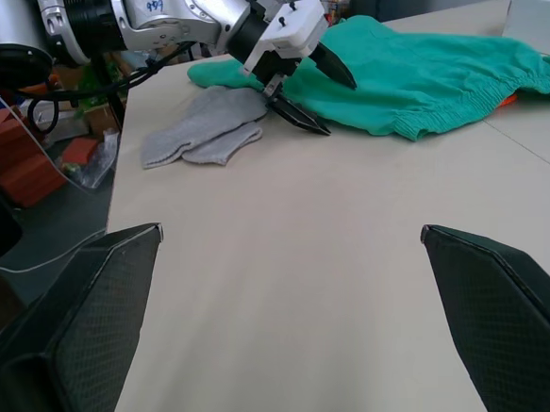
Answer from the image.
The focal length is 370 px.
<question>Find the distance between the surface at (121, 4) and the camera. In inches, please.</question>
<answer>12.6 in</answer>
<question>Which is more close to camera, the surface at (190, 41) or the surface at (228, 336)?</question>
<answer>The surface at (228, 336)</answer>
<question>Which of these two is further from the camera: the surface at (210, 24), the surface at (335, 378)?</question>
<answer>The surface at (210, 24)</answer>
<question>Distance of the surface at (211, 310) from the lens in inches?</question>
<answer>9.1 in</answer>
